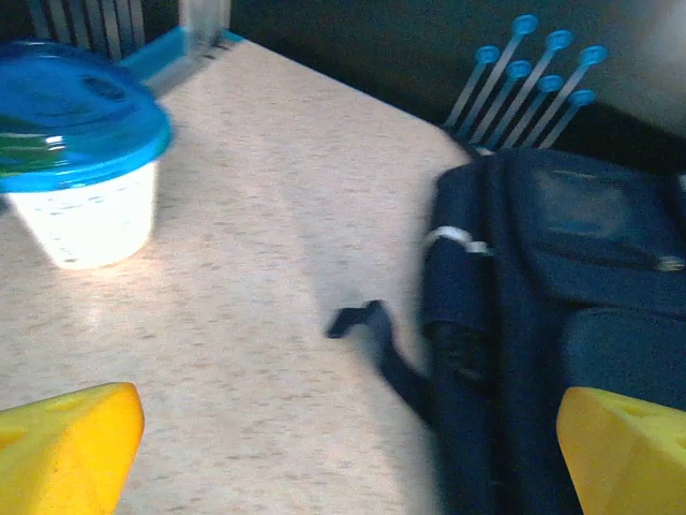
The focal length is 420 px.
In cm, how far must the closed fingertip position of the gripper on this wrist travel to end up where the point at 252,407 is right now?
17.3

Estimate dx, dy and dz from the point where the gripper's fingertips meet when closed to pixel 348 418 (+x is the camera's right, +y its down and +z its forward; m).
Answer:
(0.002, 0.066, 0.165)

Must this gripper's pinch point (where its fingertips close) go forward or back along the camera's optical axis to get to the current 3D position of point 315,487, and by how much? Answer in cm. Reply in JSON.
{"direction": "forward", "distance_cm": 13.7}

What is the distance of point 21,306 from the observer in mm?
247

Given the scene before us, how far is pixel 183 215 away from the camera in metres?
0.317

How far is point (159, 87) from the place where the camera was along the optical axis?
0.407m

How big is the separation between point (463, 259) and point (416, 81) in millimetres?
264

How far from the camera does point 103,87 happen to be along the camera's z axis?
0.741 ft

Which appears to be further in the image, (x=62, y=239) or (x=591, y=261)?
(x=591, y=261)

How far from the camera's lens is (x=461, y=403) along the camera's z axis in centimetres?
25.2

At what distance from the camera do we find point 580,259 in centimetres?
29.1

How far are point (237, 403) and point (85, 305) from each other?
11.4 cm

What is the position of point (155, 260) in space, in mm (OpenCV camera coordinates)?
(-130, 2, 289)

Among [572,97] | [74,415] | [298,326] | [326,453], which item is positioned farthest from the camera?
[572,97]

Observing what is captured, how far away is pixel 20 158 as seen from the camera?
18.7 centimetres

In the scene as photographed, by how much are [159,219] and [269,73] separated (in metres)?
0.240

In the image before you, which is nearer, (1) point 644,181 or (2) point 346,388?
(2) point 346,388

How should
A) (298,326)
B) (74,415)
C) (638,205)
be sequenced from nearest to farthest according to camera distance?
(74,415) < (298,326) < (638,205)

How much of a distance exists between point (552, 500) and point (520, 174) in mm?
242

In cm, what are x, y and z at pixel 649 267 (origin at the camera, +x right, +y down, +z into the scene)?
(21.6, 0.8, 29.1)

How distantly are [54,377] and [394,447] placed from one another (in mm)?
200

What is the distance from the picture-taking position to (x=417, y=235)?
14.57 inches

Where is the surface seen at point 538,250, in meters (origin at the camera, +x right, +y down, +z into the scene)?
(0.138, -0.005, 0.292)

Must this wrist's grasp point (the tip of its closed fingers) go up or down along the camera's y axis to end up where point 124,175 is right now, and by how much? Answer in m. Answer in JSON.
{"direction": "up", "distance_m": 0.077}

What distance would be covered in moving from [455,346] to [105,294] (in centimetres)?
22.7

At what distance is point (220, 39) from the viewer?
19.15 inches

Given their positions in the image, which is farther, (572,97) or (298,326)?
(572,97)
